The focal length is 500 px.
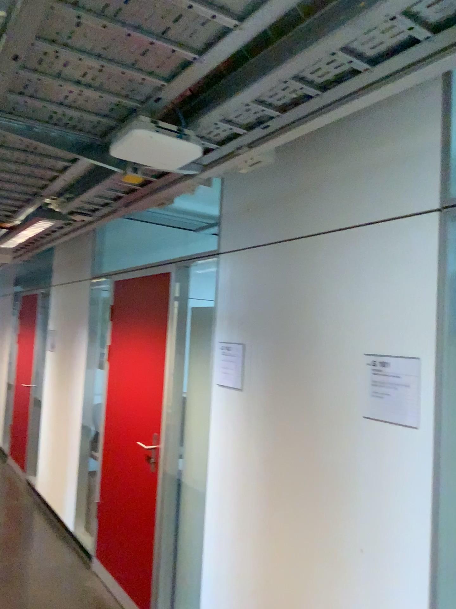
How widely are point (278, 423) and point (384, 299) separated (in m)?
0.72

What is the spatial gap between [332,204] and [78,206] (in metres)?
1.27

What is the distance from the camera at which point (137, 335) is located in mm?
3311

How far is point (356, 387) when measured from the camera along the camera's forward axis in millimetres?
1728

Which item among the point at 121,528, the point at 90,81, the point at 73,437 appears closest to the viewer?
the point at 90,81

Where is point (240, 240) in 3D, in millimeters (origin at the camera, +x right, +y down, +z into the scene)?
(61, -274, 2404)

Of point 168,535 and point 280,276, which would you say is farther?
point 168,535

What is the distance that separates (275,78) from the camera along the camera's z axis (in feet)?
3.76

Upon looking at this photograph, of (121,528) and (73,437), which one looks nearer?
(121,528)

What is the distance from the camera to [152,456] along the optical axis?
295 centimetres

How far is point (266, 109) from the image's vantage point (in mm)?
1316

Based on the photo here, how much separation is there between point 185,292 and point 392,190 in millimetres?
1540

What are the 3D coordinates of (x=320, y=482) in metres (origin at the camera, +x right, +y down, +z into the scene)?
(0.34, 0.67, 1.83)

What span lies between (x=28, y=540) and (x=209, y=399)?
2471mm

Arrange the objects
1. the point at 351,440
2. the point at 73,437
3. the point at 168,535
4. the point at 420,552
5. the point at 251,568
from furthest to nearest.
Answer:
the point at 73,437
the point at 168,535
the point at 251,568
the point at 351,440
the point at 420,552

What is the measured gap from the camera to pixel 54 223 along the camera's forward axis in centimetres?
283

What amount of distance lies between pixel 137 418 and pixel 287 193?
181 centimetres

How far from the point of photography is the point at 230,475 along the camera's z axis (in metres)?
2.32

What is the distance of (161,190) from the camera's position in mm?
2078

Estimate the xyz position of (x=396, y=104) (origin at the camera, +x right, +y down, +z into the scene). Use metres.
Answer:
(0.56, -0.64, 1.66)

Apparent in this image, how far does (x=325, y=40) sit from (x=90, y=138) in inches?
31.9

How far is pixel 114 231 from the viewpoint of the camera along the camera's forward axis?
13.3 feet

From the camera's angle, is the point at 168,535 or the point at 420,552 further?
the point at 168,535
